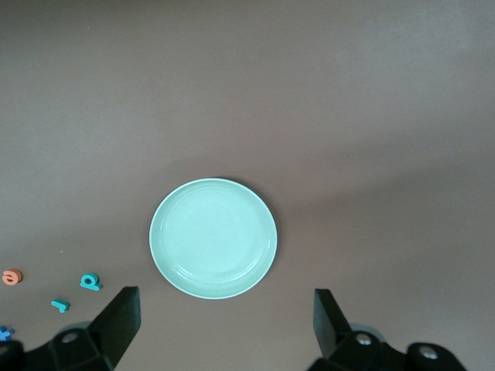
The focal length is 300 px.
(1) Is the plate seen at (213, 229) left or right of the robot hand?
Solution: Left
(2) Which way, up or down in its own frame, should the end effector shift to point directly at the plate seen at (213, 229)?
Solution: Down
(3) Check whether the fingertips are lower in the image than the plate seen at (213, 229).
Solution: Yes
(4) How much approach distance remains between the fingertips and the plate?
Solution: 318 mm
